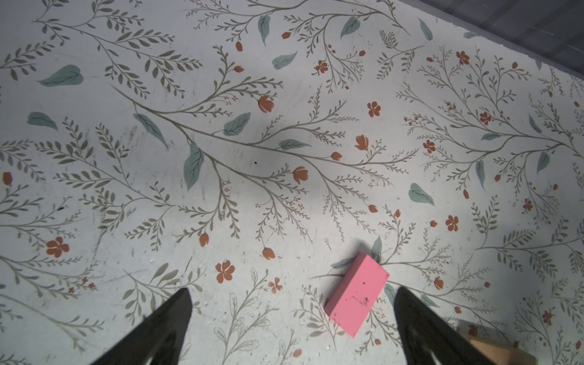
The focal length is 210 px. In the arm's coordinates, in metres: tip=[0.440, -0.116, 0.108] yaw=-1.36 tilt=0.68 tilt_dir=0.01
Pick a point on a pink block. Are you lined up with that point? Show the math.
Pink block: pixel (353, 298)
Going straight down, the gripper lands at: (273, 264)
Error right in the picture ≈ 0.068 m
Error up in the picture ≈ -0.026 m
Picture right, in the arm's axes = (cos(yaw), sin(yaw)) = (cos(-1.36), sin(-1.36)) = (0.209, -0.978)
Picture up, in the arm's axes = (-sin(yaw), cos(yaw)) = (0.978, 0.209)
Move = error right × picture right + error up × picture up = 0.068 × (0.209, -0.978) + (-0.026) × (0.978, 0.209) = (-0.011, -0.072) m
New position = tip + move = (0.440, -0.116) + (-0.011, -0.072) = (0.429, -0.188) m
Length of the move = √((-0.011)² + (-0.072)²) = 0.073 m
Lined up (within 0.02 m)? 0.073 ≥ 0.02, so no
